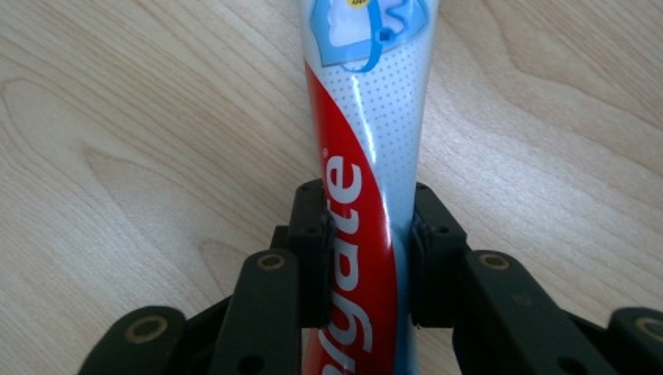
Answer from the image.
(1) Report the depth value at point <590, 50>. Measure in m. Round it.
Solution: 0.12
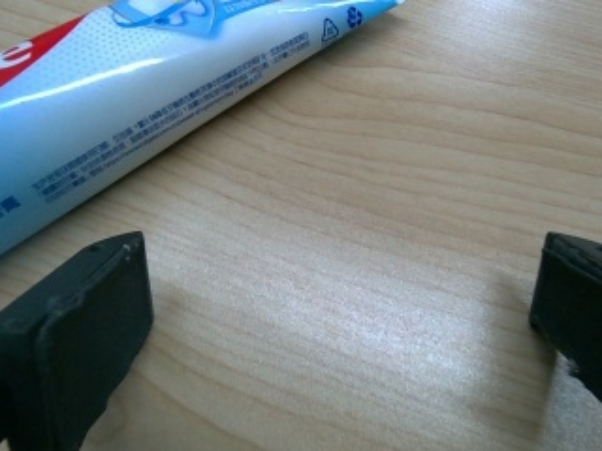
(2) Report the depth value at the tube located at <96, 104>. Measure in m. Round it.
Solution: 0.10
